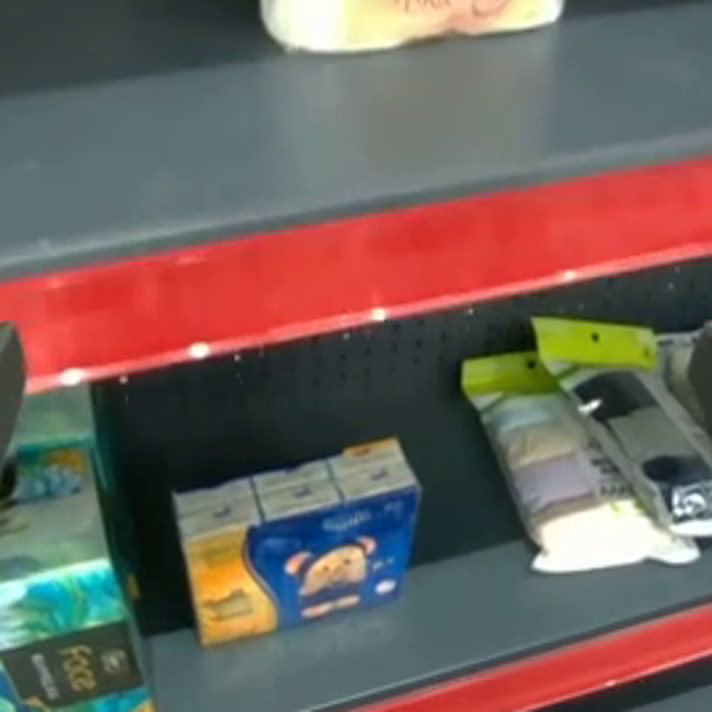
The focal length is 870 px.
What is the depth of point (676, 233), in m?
0.359
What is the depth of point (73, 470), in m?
0.515
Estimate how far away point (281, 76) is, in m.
0.412
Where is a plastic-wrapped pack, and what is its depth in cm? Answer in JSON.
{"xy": [593, 529], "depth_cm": 68.9}
